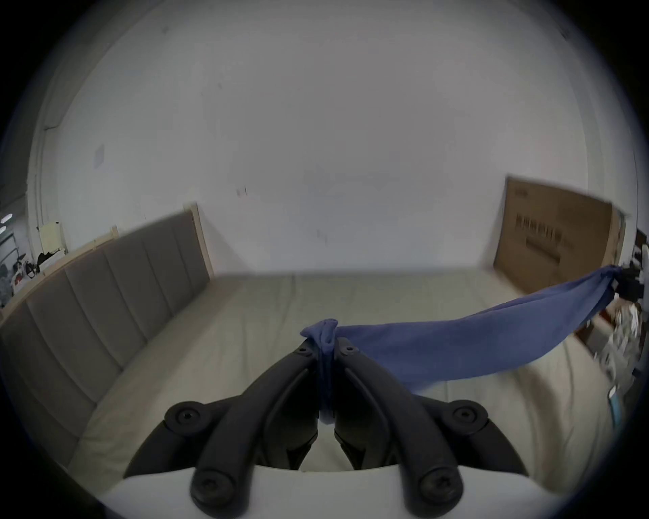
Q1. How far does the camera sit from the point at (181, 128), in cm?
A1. 61.5 centimeters

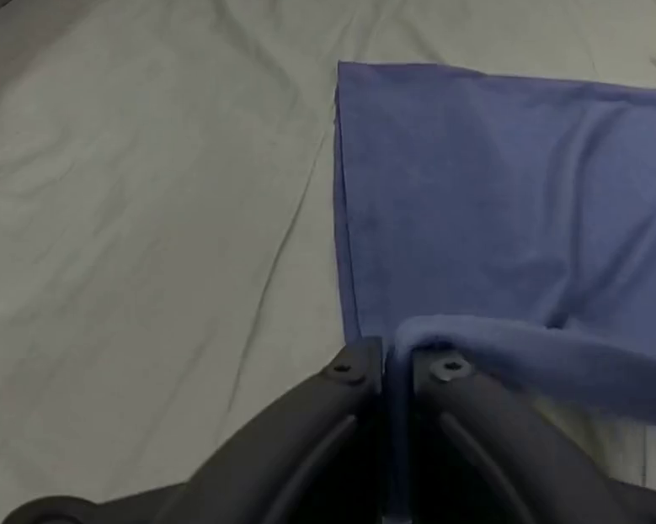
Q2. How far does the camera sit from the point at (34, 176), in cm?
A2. 35.4 centimeters

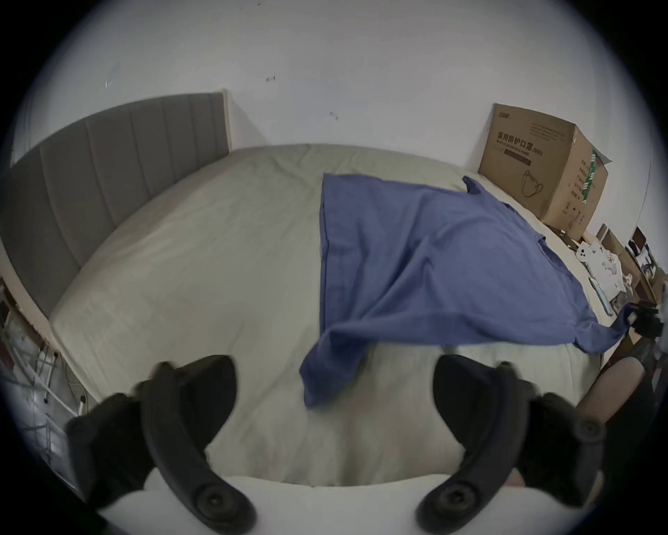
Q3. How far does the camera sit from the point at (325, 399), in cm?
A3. 12.9 centimeters

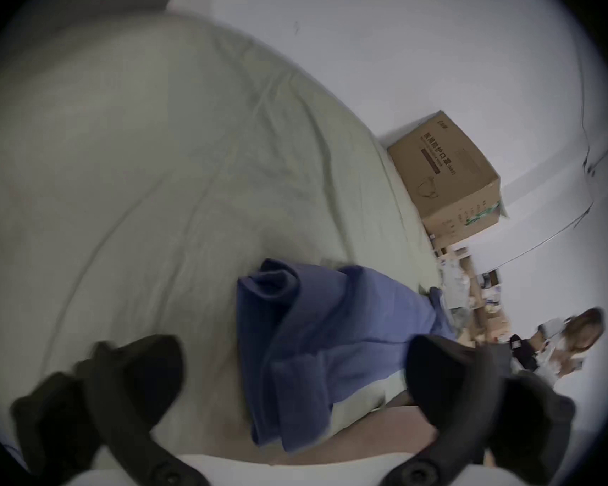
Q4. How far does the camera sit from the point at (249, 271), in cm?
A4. 13.6 centimeters

